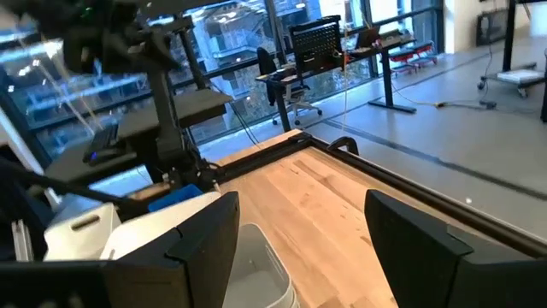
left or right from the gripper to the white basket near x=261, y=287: left
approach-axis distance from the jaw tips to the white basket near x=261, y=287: 190 millimetres
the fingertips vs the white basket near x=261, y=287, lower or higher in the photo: higher
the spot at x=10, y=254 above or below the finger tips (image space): below
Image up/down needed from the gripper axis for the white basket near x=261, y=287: down
